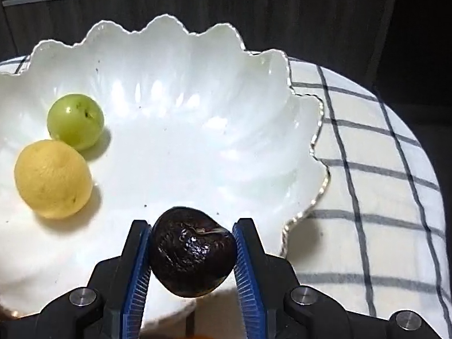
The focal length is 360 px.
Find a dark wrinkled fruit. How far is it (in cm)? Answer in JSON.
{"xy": [192, 258], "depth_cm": 10.2}
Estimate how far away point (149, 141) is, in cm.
30.5
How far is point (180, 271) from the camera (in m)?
0.101
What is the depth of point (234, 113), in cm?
30.3
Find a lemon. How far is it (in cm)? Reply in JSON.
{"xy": [53, 178], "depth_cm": 21.9}
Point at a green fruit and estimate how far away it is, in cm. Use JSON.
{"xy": [76, 121], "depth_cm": 27.0}
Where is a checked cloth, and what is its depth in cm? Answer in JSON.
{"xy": [375, 155], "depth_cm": 28.7}
